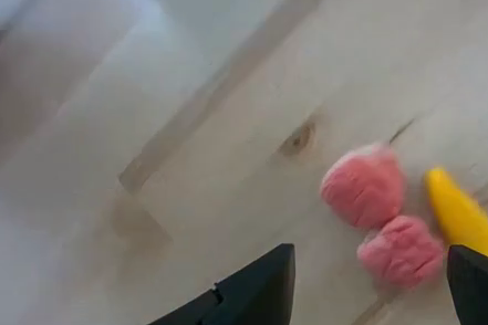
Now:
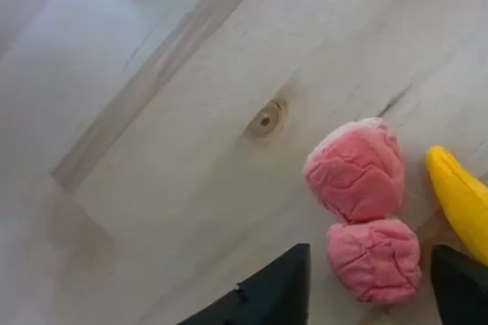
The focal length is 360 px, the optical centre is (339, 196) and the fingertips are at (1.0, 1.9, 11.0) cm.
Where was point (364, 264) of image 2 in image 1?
[376, 258]
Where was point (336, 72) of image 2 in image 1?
[356, 104]
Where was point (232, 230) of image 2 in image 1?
[264, 230]
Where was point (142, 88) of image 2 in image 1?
[196, 110]
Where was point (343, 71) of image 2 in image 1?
[362, 103]
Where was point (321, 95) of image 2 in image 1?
[343, 122]
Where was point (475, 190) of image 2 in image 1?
[465, 205]
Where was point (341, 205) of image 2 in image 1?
[348, 216]
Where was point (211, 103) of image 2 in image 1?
[252, 125]
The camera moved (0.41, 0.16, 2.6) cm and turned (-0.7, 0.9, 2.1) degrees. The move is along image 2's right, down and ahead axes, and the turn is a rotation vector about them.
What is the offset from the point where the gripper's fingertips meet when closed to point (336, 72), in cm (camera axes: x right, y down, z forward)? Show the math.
Same point in image 1: (356, 104)
Lens distortion: small
Corrected for the turn = (356, 104) rotated by (0.7, -0.9, -2.1) degrees = (347, 99)
Shift in y = 99 - 72 = 27 px
Pixels from centre = 99 - 196 = -97 px
Depth = (focal length * move down - pixels from centre * move ahead) / shift = (360 * 0.16 - (-97) * 2.6) / 27 = (57.6 - (-252.2)) / 27 = 309.8 / 27 = 11.5 cm
Right of the camera = (x - centre x) * depth / focal length = (336 - 339) * 11.5 / 360 = -0.1 cm
Down from the camera = (y - centre y) * depth / focal length = (72 - 196) * 11.5 / 360 = -4.0 cm
From the fingertips = (right, down, depth) - fingertips = (-0.1, -4.0, 11.5) - (1.0, 1.9, 11.0) = (-1.1, -5.9, 0.5) cm
Would the fingertips close on that exact spot? no
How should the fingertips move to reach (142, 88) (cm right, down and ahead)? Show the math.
Same point in image 1: (196, 110)
Lens distortion: small
Corrected for the turn = (196, 110) rotated by (0.7, -0.9, -2.1) degrees = (186, 110)
Shift in x = 186 - 142 = 44 px
Pixels from centre = 186 - 339 = -153 px
Depth = (focal length * move right - pixels from centre * move ahead) / shift = (360 * 0.41 - (-153) * 2.6) / 44 = (147.6 - (-397.8)) / 44 = 545.4 / 44 = 12.4 cm
Right of the camera = (x - centre x) * depth / focal length = (142 - 339) * 12.4 / 360 = -6.8 cm
Down from the camera = (y - centre y) * depth / focal length = (88 - 196) * 12.4 / 360 = -3.7 cm
From the fingertips = (right, down, depth) - fingertips = (-6.8, -3.7, 12.4) - (1.0, 1.9, 11.0) = (-7.8, -5.6, 1.4) cm
Would the fingertips close on that exact spot? no
